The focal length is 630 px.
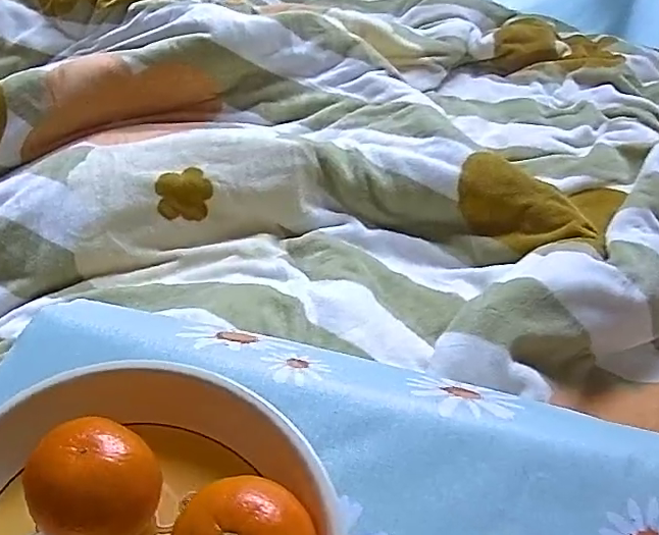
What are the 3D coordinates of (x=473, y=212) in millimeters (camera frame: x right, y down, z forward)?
(152, -61, 653)

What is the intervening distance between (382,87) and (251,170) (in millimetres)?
244

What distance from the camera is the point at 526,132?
818 millimetres

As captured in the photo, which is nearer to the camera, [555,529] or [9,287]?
[555,529]

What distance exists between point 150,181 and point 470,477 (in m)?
0.527

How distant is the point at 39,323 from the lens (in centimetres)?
35.5

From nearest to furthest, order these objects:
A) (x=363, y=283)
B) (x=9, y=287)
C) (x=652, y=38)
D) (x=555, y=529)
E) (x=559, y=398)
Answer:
(x=555, y=529), (x=559, y=398), (x=363, y=283), (x=9, y=287), (x=652, y=38)

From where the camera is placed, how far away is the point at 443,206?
66.3 centimetres

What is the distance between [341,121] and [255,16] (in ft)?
0.651

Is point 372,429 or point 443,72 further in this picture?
point 443,72

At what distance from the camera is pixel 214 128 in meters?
0.756

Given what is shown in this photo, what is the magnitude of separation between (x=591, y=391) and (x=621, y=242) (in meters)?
0.161

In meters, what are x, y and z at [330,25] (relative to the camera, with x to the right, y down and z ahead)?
(0.002, -0.354, 0.863)

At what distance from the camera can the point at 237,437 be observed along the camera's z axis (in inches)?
10.71

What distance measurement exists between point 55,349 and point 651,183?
2.011 ft

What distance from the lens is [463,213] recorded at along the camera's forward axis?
65.8 cm

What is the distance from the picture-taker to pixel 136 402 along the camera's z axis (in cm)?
28.3

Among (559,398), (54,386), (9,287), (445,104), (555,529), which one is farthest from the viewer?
(445,104)

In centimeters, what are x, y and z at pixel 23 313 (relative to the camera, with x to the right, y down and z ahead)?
(-32.9, 3.8, 62.1)

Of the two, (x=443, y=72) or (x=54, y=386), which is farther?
(x=443, y=72)

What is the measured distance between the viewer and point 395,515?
26.1cm

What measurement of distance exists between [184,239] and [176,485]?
436 millimetres

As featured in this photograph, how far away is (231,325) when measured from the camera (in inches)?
20.22
